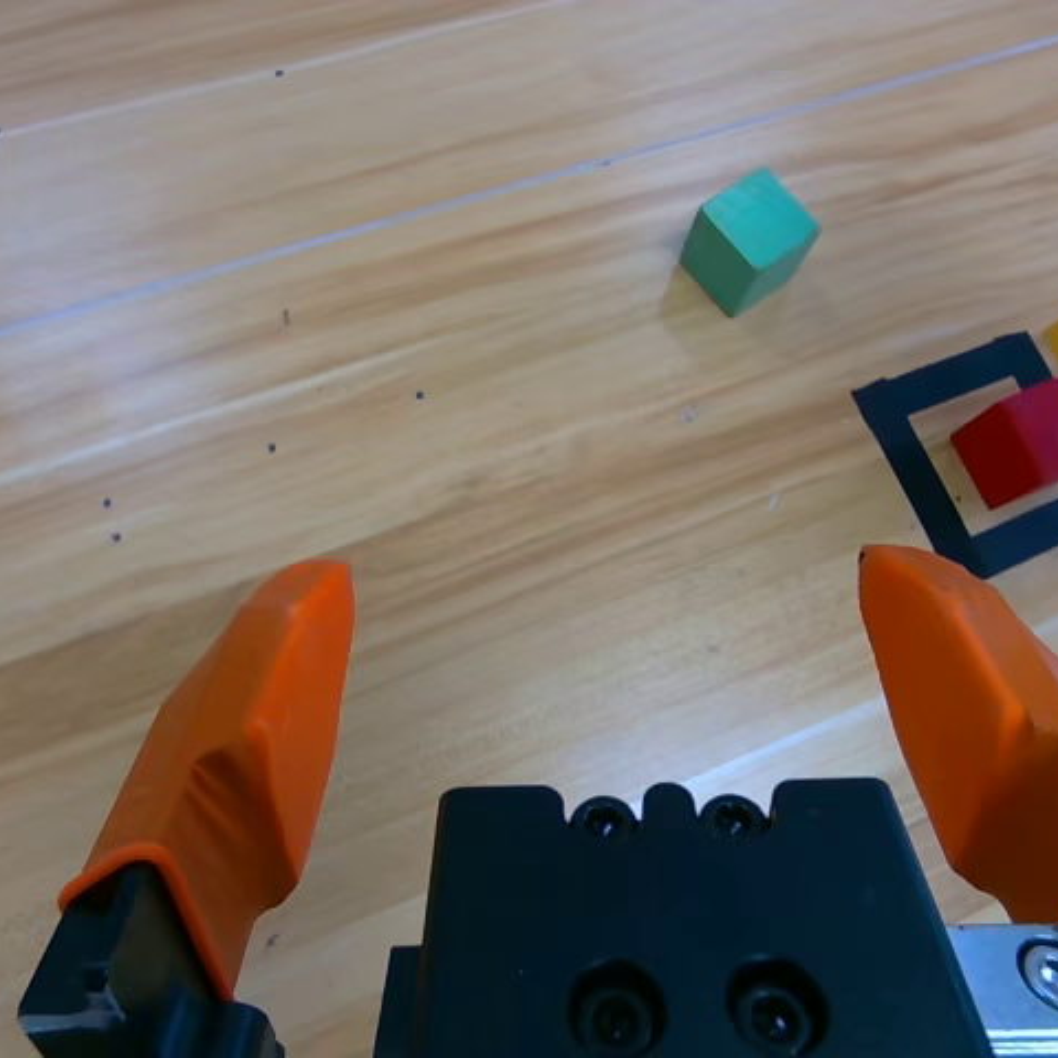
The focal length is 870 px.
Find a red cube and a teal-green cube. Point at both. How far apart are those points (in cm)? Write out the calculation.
Red cube: at (1039, 435), depth ≈ 36.1 cm
Teal-green cube: at (750, 236), depth ≈ 37.4 cm
Difference across the image ≈ 14.7 cm
Depth difference = 37.4 − 36.1 = 1.3 cm
Distance = √(difference across the image² + depth difference²) = √(14.7² + 1.3²) = 14.8 cm
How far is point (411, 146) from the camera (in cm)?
41.8
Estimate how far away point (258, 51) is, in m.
0.424
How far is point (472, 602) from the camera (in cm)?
35.9
